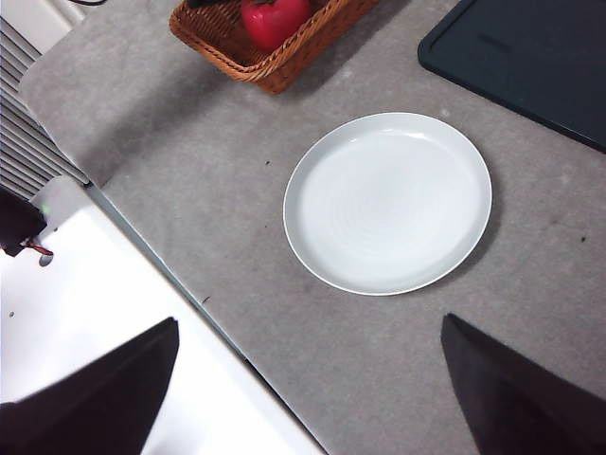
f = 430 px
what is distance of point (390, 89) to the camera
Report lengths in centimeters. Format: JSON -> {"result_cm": 45.4}
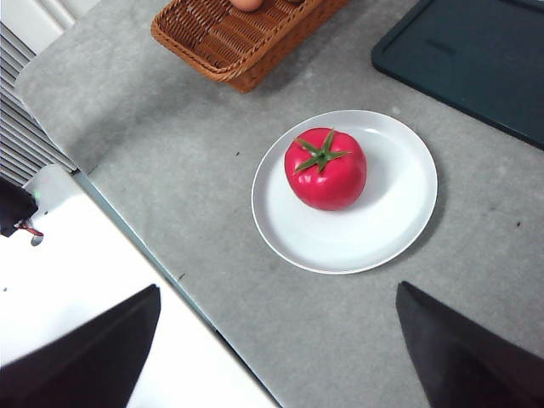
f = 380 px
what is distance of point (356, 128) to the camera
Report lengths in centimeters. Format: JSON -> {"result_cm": 42.2}
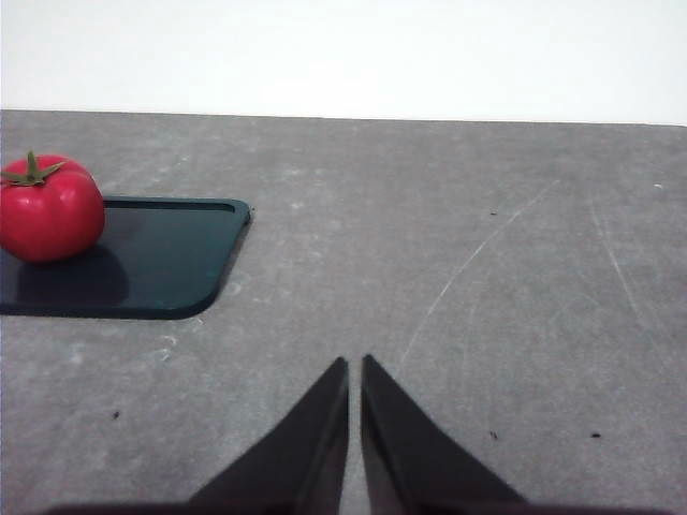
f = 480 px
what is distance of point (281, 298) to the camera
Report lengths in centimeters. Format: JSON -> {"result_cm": 33.8}
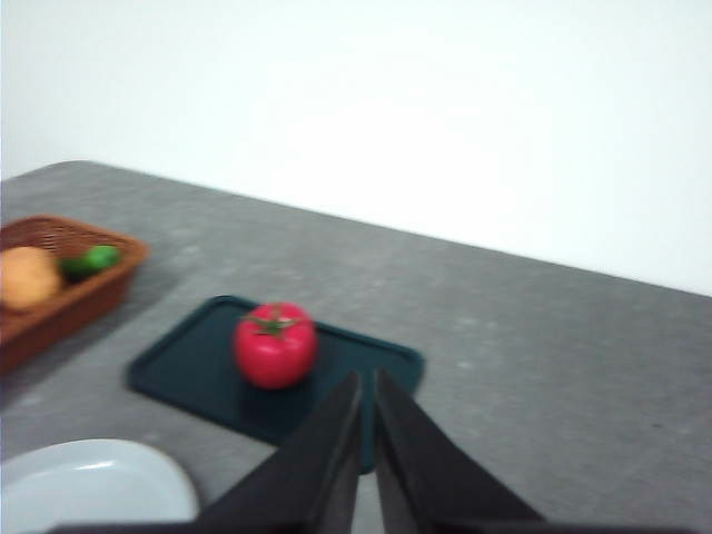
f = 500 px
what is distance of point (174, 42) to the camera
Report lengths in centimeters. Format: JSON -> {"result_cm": 79.3}
